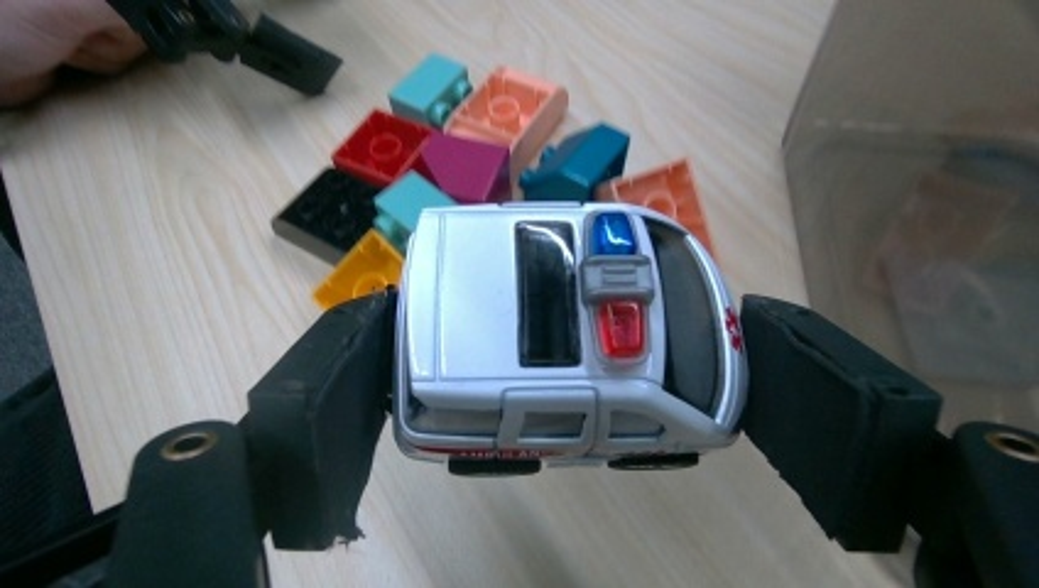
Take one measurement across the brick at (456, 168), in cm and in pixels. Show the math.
True size ≈ 3.7 cm
Edge pixels: (415, 162), (509, 176)
Size in pixels = sqrt((509 - 415)^2 + (176 - 162)^2) = 95 px
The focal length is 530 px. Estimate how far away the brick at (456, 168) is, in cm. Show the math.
Distance = focal length * true size / size in pixels = 530 * 3.7 / 95 = 20.6 cm
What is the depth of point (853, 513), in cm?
6.8
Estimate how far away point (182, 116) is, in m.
0.260
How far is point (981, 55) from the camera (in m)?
0.106
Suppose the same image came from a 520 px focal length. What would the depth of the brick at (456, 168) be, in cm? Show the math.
Distance = focal length * true size / size in pixels = 520 * 3.7 / 95 = 20.3 cm
